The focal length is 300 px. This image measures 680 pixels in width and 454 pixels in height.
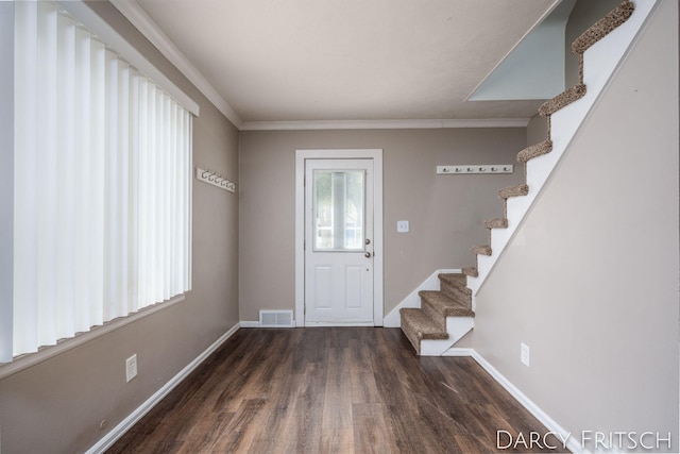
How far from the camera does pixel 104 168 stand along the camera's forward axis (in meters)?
1.47

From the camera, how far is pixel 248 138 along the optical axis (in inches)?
140

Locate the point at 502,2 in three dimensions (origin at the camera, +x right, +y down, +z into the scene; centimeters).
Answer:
(92, -128, 169)

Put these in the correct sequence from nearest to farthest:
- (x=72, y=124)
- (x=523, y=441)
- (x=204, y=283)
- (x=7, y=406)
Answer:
1. (x=7, y=406)
2. (x=72, y=124)
3. (x=523, y=441)
4. (x=204, y=283)

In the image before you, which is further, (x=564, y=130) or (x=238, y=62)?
(x=238, y=62)

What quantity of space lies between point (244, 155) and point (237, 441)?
2871mm

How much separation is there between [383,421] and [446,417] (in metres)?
0.39

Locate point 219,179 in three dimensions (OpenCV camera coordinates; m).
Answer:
(-1.17, -0.47, 2.89)

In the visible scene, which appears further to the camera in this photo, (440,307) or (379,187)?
(379,187)

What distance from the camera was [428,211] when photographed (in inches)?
138

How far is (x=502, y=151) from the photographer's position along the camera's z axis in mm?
3506

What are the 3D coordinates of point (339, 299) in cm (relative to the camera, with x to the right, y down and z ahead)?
(-1, 86, 354)

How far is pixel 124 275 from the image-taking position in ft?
5.27

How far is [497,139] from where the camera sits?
11.5 feet

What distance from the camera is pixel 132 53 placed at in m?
1.63

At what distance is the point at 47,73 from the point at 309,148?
8.23ft

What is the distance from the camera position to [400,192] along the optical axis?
3527mm

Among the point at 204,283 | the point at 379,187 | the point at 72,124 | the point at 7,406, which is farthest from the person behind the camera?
the point at 379,187

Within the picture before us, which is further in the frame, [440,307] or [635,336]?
[440,307]

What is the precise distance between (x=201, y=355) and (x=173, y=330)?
56 centimetres

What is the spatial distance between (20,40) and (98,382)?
1.52m

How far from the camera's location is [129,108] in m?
1.65

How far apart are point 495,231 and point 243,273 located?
8.93 ft
